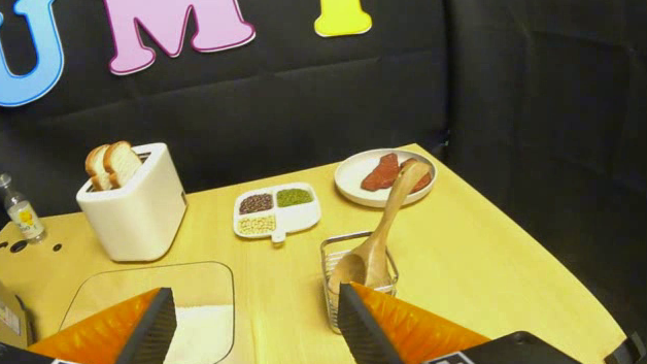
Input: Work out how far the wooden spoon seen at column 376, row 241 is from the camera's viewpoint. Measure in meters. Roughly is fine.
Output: around 0.35 meters
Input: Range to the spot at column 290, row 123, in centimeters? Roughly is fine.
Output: around 84 centimeters
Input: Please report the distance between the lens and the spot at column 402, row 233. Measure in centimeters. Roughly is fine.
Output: around 54 centimeters
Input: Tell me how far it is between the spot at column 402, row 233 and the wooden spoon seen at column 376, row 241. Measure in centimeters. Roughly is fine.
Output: around 20 centimeters
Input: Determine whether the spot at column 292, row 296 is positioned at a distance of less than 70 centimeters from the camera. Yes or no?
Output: yes
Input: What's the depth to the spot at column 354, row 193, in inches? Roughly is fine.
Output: around 26 inches
